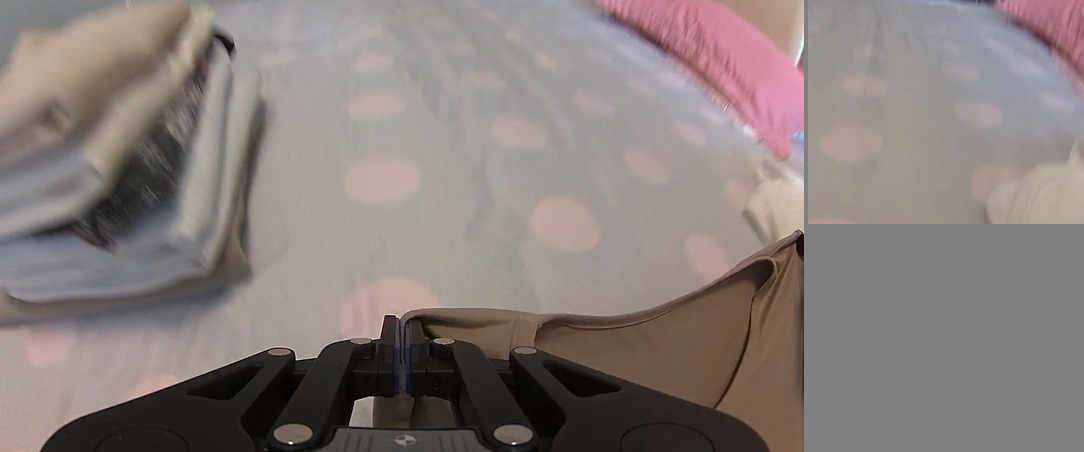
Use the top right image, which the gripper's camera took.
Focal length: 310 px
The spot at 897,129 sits 0.38 m from the camera.
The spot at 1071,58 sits 0.71 m from the camera.
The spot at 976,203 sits 0.29 m from the camera.
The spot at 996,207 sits 0.26 m from the camera.
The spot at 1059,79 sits 0.65 m from the camera.
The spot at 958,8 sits 1.15 m from the camera.
